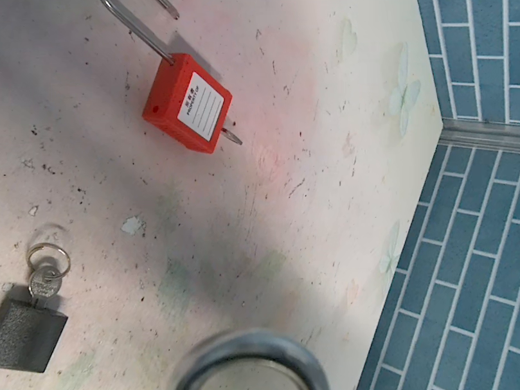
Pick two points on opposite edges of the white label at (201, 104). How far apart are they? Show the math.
Real span: about 2.8 cm
Edge pixels: (193, 130), (209, 84)
Span in the image = sqrt((209 - 193)^2 + (130 - 84)^2) = 49 px
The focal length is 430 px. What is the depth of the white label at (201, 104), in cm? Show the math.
Distance from the camera = focal length * real span / span in the image = 430 * 2.8 / 49 = 24.6 cm
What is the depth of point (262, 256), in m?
0.378
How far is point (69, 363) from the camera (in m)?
0.244
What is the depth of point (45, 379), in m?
0.234
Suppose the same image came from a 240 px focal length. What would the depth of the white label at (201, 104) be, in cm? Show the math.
Distance from the camera = focal length * real span / span in the image = 240 * 2.8 / 49 = 13.7 cm
